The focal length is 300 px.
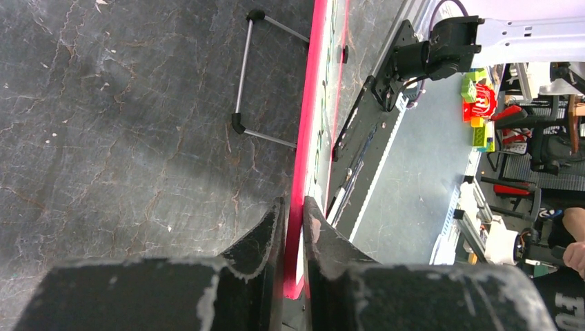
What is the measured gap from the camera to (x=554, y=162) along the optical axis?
11.374ft

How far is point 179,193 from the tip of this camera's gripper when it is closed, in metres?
0.210

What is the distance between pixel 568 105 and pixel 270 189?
3.672 meters

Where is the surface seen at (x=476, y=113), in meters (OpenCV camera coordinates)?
(0.519, -0.154, 0.857)

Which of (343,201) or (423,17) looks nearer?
(343,201)

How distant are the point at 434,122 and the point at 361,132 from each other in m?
0.298

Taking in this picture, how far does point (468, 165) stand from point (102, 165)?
92.2 centimetres

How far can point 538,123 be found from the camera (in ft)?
11.529

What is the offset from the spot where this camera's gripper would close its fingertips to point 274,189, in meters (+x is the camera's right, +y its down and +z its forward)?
(-0.029, 0.012, 0.255)

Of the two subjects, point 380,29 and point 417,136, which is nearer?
point 380,29

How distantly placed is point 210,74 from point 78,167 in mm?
161

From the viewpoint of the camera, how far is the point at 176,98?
1.027 ft

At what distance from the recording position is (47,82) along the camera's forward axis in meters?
0.242

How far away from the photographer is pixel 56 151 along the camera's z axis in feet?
0.815

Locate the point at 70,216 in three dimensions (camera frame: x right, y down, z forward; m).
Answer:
(-0.197, 0.043, 0.256)

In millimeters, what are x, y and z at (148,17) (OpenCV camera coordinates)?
(-146, -146, 290)

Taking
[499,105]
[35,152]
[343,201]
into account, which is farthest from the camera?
[499,105]

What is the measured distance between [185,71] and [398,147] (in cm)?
44.6

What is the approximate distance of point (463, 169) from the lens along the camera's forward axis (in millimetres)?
863

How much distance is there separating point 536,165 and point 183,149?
456.1cm

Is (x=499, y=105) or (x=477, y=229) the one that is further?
(x=499, y=105)

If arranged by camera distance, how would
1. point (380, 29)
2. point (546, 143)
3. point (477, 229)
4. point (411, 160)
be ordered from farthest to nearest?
point (546, 143)
point (477, 229)
point (411, 160)
point (380, 29)

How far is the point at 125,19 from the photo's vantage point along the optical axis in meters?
0.277

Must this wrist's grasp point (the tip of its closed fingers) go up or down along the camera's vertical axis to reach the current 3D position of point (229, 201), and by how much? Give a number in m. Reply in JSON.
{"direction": "down", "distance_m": 0.023}

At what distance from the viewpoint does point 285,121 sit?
0.412 meters

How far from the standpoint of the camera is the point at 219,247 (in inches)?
13.87

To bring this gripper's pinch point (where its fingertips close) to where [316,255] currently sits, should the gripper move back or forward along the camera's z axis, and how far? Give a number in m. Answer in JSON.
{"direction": "back", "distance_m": 0.070}
